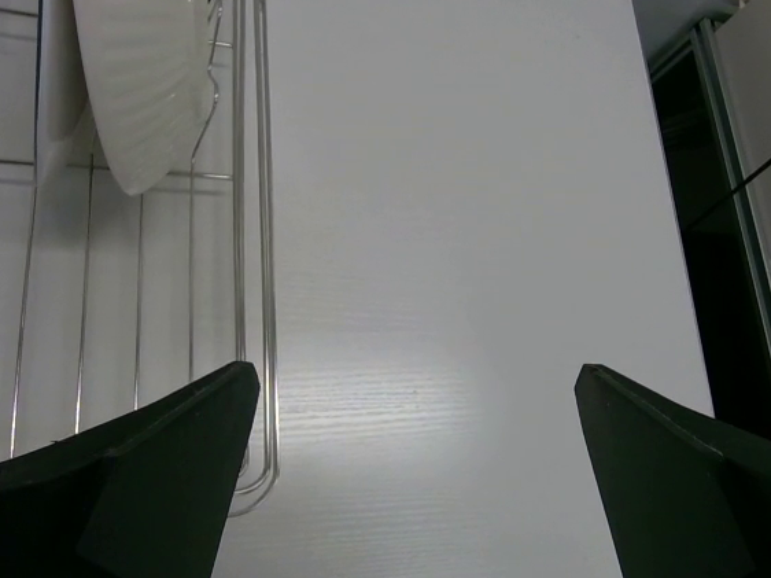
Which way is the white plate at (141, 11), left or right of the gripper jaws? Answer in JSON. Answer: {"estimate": "left"}
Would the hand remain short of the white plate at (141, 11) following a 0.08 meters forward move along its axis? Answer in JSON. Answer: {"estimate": true}
